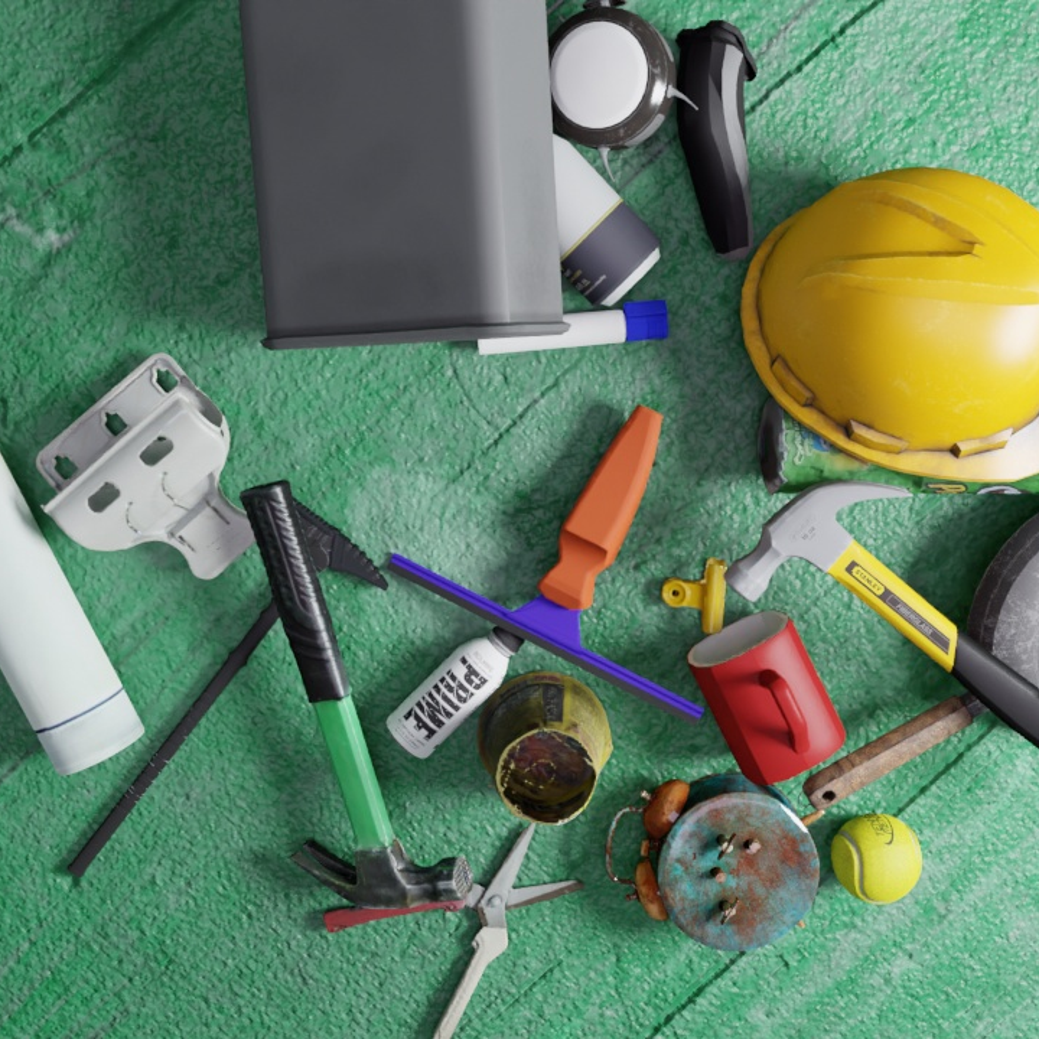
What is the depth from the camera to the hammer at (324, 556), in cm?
96.6
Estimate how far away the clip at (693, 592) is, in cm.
97.3
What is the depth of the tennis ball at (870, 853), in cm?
98.7
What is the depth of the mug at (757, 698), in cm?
93.7
